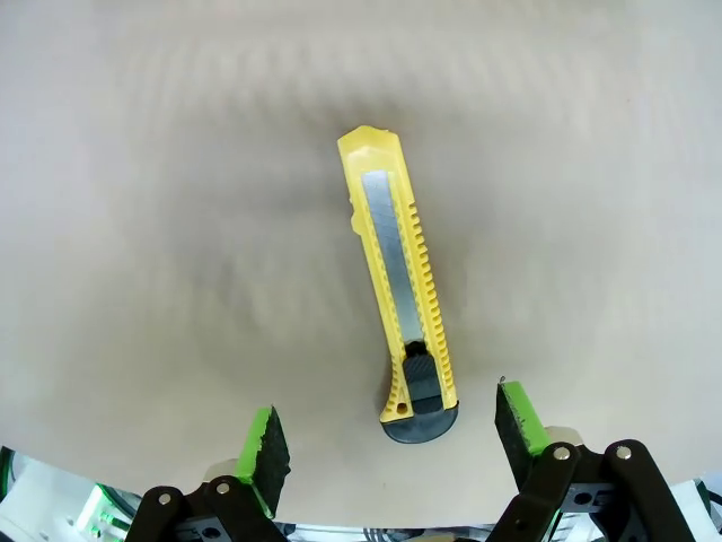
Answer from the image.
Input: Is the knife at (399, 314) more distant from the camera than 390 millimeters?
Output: No.
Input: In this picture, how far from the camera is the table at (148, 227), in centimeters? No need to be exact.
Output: 16 centimeters.
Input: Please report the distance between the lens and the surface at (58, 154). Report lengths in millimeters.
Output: 152 millimeters.
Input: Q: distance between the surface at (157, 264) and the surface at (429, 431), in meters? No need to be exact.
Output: 0.15 meters.
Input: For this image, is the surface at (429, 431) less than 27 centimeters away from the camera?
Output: Yes.
